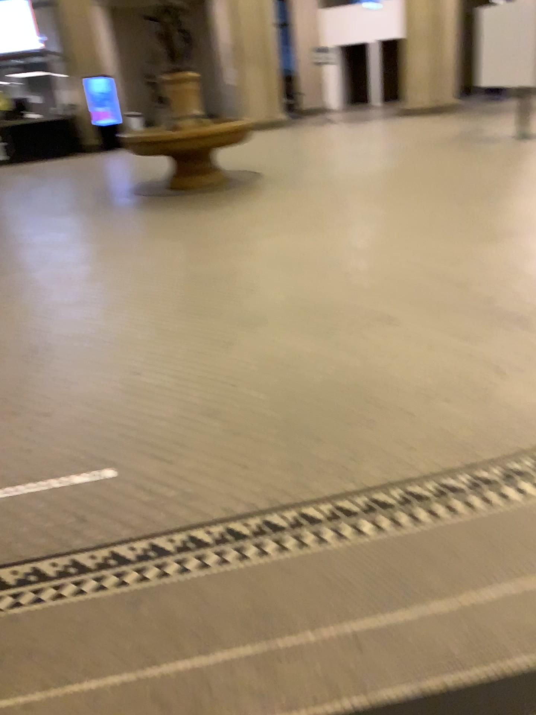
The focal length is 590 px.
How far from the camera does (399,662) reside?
143 centimetres

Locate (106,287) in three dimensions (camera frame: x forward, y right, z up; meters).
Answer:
(4.48, -1.22, 0.47)

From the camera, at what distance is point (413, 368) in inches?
110

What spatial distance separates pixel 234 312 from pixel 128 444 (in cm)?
144

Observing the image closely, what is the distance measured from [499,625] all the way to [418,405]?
1111mm

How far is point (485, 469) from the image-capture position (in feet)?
6.72

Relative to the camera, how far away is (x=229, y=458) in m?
2.31

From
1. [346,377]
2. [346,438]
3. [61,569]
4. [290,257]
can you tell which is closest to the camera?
[61,569]

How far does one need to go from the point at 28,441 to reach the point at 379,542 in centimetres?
159

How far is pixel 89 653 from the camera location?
1548mm

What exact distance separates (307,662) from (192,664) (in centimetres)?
29

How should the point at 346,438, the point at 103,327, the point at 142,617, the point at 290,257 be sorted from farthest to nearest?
the point at 290,257 > the point at 103,327 > the point at 346,438 > the point at 142,617

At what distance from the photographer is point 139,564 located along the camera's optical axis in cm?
182

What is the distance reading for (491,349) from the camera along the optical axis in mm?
2928

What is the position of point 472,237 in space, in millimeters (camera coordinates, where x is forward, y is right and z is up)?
(4738, 1654, 905)

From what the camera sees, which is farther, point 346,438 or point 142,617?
point 346,438

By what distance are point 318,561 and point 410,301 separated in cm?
217

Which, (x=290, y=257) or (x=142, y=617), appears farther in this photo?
(x=290, y=257)

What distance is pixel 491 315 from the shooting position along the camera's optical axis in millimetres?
3311

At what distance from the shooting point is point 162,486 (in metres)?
2.18

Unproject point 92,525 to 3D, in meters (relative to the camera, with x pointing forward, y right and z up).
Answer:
(2.02, -0.60, -0.60)

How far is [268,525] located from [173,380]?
1.22 meters
